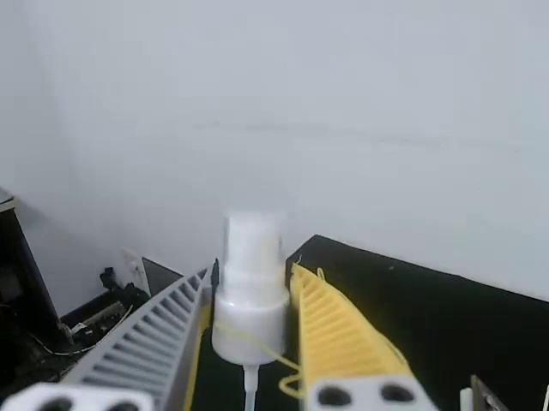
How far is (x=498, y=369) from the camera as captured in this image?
0.488 m

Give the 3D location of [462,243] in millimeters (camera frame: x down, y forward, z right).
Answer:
(65, 581, 294)

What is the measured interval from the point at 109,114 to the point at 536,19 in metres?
0.895

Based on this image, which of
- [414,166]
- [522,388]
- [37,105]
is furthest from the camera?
[37,105]

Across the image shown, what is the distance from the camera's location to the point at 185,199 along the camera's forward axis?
965 mm

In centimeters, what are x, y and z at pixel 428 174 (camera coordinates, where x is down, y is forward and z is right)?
(-3.7, 56.3, 23.6)

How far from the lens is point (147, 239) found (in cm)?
117.2

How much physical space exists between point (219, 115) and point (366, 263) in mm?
399

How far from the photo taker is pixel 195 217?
3.198 ft

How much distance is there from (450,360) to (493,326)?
3.40 inches

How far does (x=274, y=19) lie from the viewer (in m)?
0.608

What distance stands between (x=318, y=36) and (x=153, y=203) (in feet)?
2.184

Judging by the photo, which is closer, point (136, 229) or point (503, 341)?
point (503, 341)

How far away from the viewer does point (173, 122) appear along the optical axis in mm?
860

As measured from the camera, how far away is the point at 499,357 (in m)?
0.502

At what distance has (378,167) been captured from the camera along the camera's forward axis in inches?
23.92

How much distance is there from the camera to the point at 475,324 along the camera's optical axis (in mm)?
554

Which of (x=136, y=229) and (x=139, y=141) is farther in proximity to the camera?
(x=136, y=229)

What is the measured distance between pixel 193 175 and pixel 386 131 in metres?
0.476

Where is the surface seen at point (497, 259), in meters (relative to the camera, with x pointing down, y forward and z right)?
(0.086, 0.559, 0.333)

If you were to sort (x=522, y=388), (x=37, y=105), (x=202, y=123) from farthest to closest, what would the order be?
(x=37, y=105) → (x=202, y=123) → (x=522, y=388)

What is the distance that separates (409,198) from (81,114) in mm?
891

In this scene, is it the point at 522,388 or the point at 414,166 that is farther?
the point at 414,166
